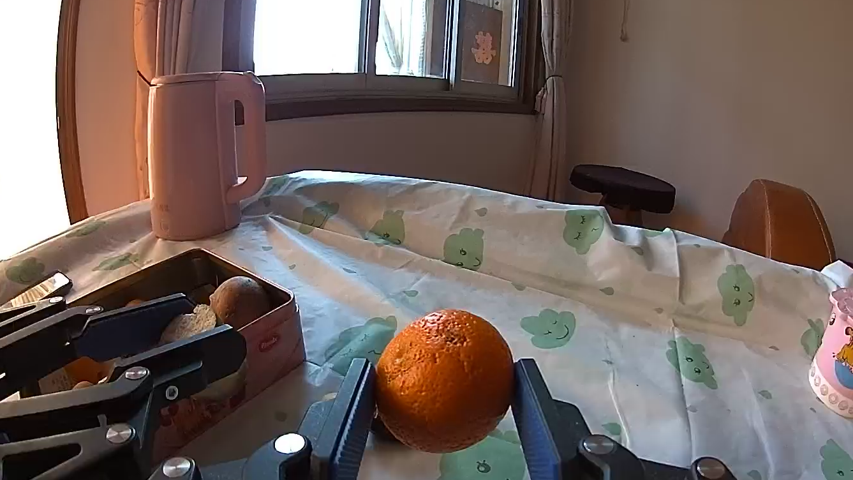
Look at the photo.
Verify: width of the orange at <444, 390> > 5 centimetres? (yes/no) no
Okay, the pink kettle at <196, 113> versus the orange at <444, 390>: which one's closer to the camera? It looks like the orange is nearer.
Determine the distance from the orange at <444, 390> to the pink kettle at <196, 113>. My estimate is 46.5 centimetres.
